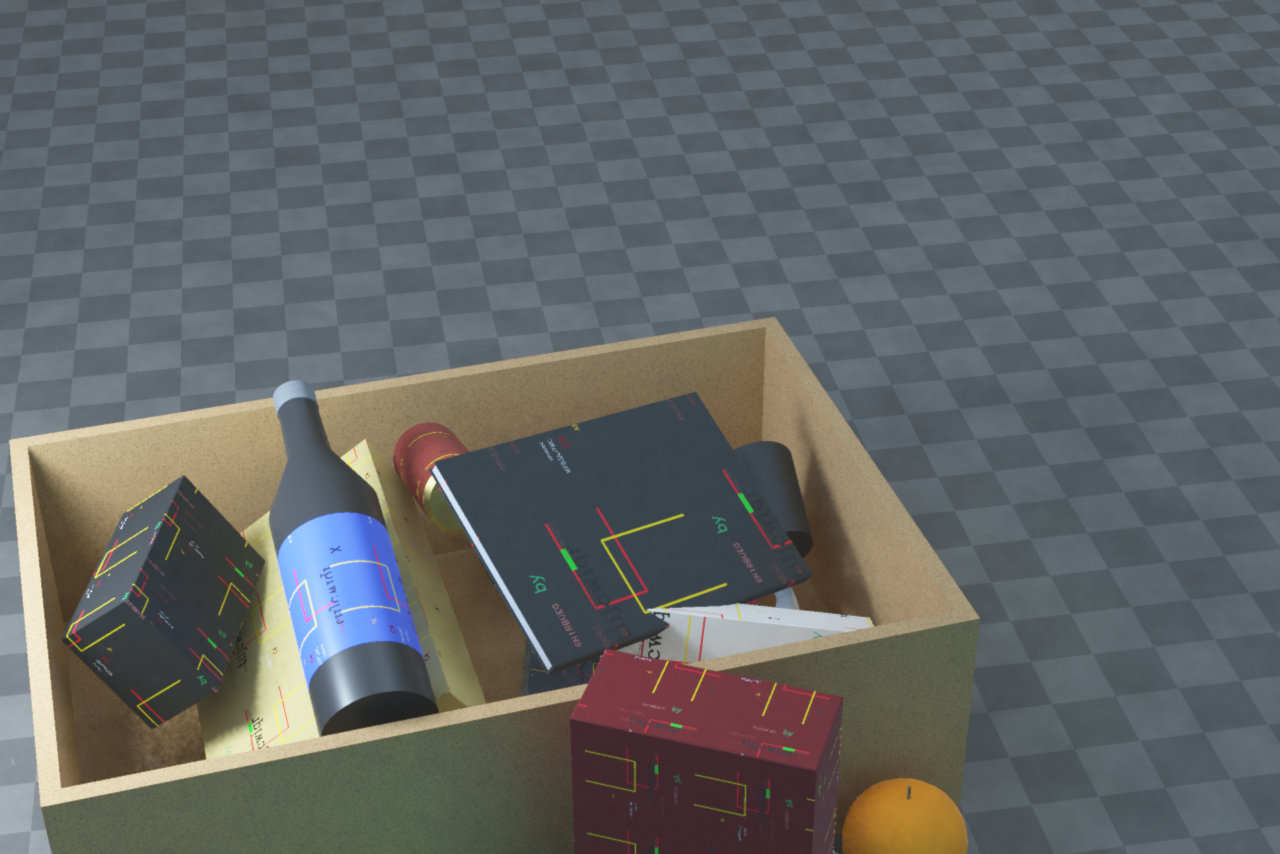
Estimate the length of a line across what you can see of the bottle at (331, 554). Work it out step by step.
Physical size ~ 7.4 cm
Edge pixels: (279, 567), (390, 541)
Apparent size = sqrt((390 - 279)**2 + (567 - 541)**2) = 114 px
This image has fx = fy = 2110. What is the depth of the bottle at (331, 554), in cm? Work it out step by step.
Distance from the camera = focal length * physical size / apparent size = 2110 * 7.4 / 114 = 137.0 cm
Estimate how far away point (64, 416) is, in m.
1.890
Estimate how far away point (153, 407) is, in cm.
190.2
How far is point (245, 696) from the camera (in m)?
1.471
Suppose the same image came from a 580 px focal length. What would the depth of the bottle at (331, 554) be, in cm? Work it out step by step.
Distance from the camera = focal length * physical size / apparent size = 580 * 7.4 / 114 = 37.6 cm
